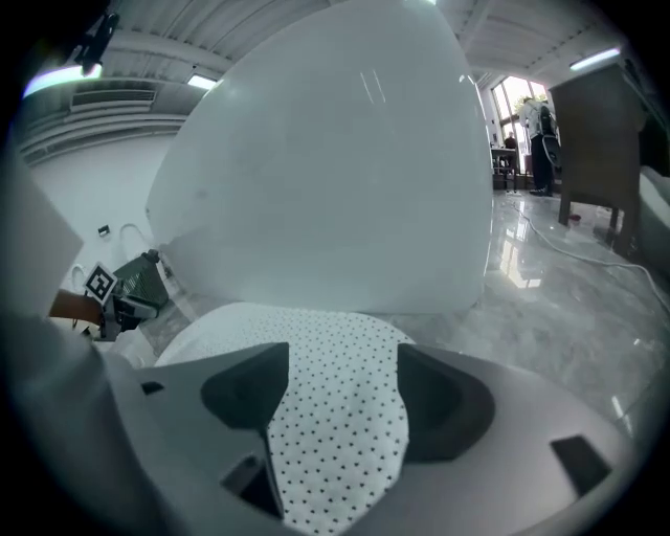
**hey which is further back, pixel 222,302 or pixel 300,220
[A] pixel 222,302
[B] pixel 300,220**
[A] pixel 222,302

**How far away does pixel 268,326 sit from the point where this was shot?
[A] 17 cm
[B] 34 cm
[C] 124 cm
[D] 65 cm**
[B] 34 cm

**For this image, determine the depth of pixel 431,306.
[A] 15 cm
[B] 27 cm
[C] 50 cm**
[B] 27 cm

**Depth of pixel 302,370 from the viewer?
[A] 7 cm
[B] 13 cm
[C] 42 cm
[D] 23 cm**
[D] 23 cm

**How far from the camera would you say pixel 290,404 is?
[A] 18 cm
[B] 12 cm
[C] 27 cm**
[A] 18 cm

**At what distance from the camera does pixel 235,328 appear?
[A] 54 cm
[B] 35 cm
[C] 83 cm**
[B] 35 cm

**Checking: how far is pixel 235,328 from pixel 268,326?
[A] 23 cm
[B] 49 cm
[C] 11 cm**
[C] 11 cm

